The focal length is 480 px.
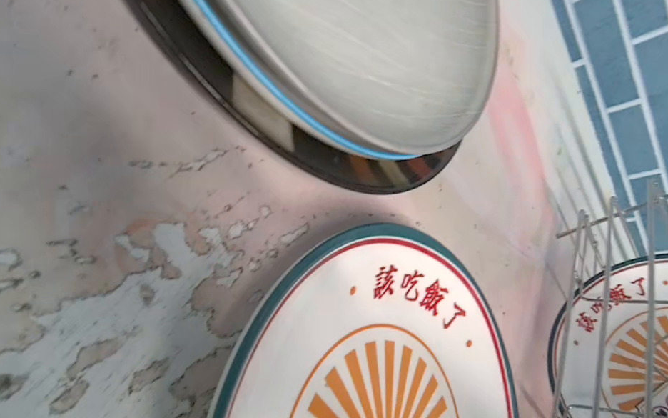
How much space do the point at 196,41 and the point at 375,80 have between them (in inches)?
2.75

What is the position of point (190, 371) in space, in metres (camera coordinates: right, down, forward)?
(-0.047, 0.050, 0.155)

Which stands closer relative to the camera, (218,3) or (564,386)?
(218,3)

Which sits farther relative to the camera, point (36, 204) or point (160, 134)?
point (160, 134)

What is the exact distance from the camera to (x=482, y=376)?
0.250 meters

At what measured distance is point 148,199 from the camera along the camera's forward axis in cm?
15.8

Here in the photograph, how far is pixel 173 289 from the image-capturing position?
15.7 centimetres

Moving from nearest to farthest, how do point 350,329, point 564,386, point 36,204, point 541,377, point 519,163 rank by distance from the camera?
point 36,204 < point 350,329 < point 564,386 < point 541,377 < point 519,163

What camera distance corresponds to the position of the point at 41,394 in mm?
126

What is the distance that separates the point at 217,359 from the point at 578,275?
1.224 ft

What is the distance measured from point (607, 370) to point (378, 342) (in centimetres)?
20.1

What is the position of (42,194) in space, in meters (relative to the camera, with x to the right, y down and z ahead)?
(-0.078, -0.002, 0.138)

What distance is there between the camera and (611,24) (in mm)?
502

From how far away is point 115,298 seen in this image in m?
0.144

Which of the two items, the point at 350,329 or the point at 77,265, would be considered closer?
the point at 77,265

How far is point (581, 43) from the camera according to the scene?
1.728 feet

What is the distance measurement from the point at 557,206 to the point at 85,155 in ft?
1.266

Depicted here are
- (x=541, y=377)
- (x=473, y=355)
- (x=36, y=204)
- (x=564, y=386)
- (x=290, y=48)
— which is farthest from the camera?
(x=541, y=377)

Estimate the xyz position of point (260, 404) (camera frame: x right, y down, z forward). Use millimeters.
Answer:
(-24, 61, 154)

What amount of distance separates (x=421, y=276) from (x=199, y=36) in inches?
5.23

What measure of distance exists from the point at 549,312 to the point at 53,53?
35.9 centimetres

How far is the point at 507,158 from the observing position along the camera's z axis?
0.359m

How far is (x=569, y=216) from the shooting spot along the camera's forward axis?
0.436 metres
